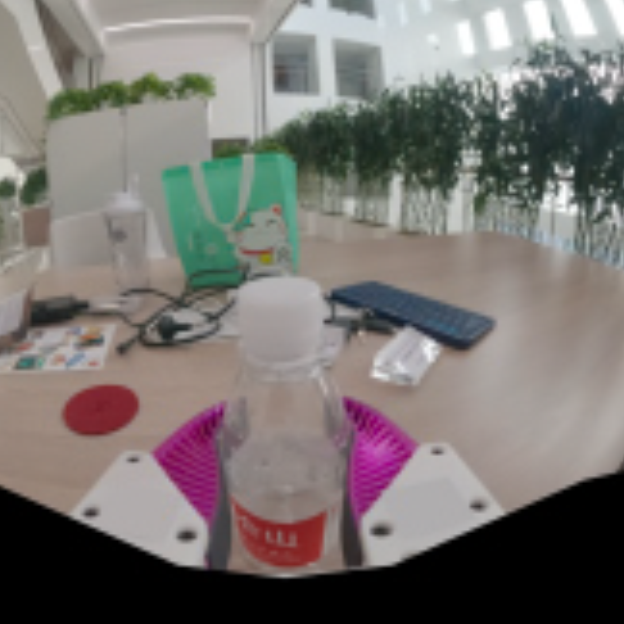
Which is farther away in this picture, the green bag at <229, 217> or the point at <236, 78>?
Looks like the point at <236, 78>.

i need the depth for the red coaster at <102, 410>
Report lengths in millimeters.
That's 285 mm.

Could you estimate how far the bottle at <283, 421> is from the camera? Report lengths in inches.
The bottle at <283, 421> sits about 4 in away.

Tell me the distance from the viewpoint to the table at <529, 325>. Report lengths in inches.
18 in from the camera.

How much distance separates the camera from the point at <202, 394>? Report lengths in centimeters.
Looks like 33 cm.

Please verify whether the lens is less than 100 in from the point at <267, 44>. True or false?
False

